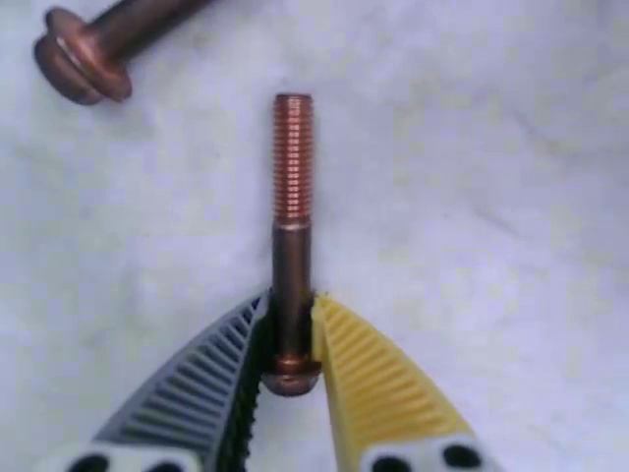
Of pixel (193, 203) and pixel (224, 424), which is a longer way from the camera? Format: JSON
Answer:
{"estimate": "pixel (193, 203)"}
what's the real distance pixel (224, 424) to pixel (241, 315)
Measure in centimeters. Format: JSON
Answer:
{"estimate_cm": 3.3}
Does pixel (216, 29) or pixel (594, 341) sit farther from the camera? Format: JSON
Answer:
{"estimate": "pixel (594, 341)"}
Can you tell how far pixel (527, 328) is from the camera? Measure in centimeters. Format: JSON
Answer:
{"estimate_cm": 12.1}
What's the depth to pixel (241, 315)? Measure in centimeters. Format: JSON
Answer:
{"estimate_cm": 11.0}
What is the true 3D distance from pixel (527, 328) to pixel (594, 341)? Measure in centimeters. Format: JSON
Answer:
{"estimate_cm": 1.9}
